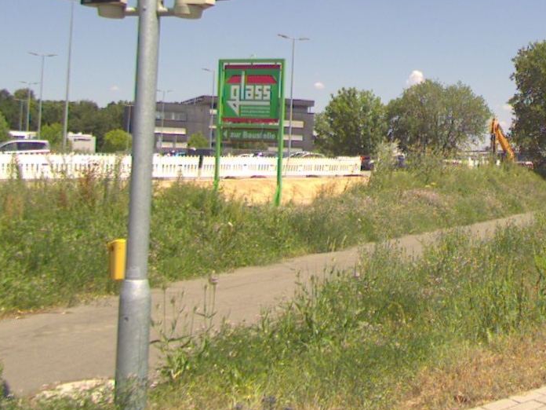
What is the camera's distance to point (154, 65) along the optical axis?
409 centimetres

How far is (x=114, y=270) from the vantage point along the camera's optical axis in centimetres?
1014

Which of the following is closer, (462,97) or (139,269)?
(139,269)

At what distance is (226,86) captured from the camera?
1801 centimetres

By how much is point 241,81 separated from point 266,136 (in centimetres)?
136

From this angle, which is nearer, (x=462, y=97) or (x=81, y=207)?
(x=81, y=207)

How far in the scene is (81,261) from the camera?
10.1 m

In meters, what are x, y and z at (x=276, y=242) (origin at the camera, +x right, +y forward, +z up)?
(0.10, 13.78, -0.61)

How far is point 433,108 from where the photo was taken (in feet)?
233

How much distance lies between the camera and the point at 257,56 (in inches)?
690

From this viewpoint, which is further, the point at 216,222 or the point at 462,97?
the point at 462,97

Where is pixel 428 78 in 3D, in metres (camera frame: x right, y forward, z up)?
(15.16, 74.01, 11.72)

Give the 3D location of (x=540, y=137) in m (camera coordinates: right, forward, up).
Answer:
(13.90, 38.87, 3.30)

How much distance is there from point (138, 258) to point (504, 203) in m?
18.7

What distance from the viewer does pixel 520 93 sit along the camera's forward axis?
1640 inches

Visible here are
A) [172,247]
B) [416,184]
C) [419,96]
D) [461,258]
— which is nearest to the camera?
[461,258]

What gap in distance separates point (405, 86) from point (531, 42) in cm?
3513

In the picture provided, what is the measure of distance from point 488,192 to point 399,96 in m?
48.2

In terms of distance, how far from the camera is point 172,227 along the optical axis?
38.2ft

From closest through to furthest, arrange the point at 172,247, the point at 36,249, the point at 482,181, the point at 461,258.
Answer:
the point at 461,258 → the point at 36,249 → the point at 172,247 → the point at 482,181

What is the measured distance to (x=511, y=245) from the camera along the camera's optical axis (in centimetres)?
984

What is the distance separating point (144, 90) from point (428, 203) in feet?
59.5

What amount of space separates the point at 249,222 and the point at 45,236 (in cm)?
399
